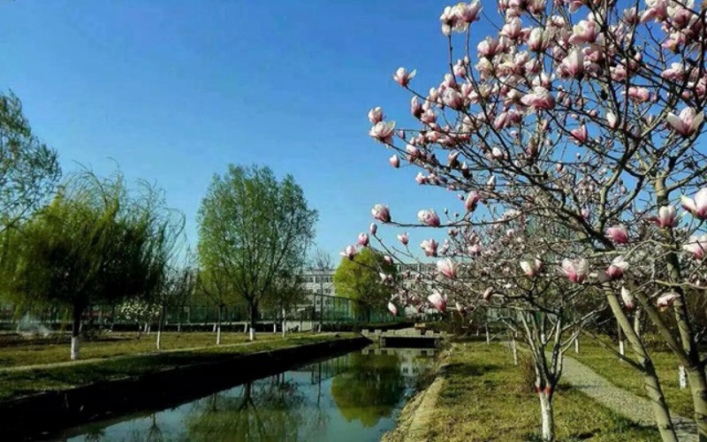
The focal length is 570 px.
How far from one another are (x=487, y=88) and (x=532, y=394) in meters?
9.05

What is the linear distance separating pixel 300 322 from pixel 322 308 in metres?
2.37

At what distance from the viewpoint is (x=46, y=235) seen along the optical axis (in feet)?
53.8

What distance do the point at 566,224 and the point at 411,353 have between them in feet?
99.0

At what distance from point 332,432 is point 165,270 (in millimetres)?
11816

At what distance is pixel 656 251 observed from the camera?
3273mm

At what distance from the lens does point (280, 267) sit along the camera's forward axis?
30.5 metres

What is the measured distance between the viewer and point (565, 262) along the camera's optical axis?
220cm

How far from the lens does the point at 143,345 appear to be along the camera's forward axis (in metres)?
24.0

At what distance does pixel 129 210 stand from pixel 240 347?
6947mm

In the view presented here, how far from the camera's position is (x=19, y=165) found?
52.5 ft

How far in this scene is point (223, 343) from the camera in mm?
25844

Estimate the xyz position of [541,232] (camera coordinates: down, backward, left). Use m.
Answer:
(0.11, -5.85, -1.92)

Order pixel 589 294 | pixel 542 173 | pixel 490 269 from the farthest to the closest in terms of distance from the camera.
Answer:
pixel 589 294 → pixel 490 269 → pixel 542 173

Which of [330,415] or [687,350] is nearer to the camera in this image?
[687,350]

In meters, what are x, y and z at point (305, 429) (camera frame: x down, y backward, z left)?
(4.45, -12.27, 1.03)

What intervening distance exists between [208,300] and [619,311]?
35.5 metres

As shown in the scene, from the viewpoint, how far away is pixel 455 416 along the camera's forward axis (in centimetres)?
872

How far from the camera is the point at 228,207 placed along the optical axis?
2881cm

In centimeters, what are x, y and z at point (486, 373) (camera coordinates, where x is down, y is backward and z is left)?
(388, -1461, -339)

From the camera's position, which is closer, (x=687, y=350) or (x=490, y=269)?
(x=687, y=350)

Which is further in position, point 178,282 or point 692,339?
point 178,282

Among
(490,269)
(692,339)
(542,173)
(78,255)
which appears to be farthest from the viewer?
(78,255)
